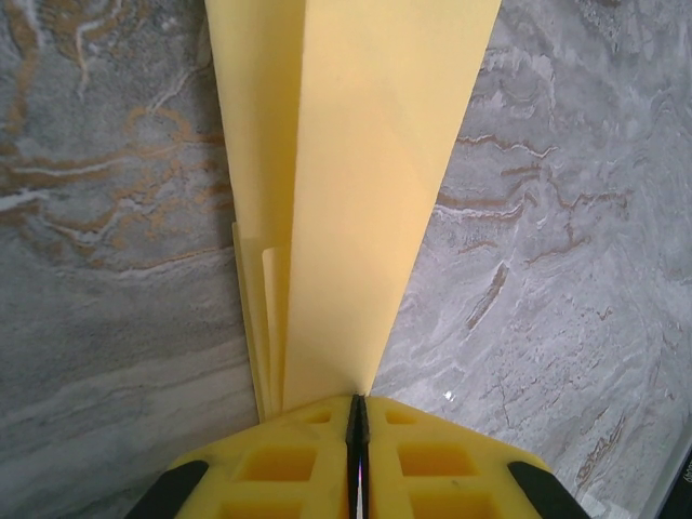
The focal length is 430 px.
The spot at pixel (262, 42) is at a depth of 7 centimeters.
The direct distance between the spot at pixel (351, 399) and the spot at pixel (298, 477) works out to 2 centimeters.
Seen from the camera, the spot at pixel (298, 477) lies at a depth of 7 centimeters.
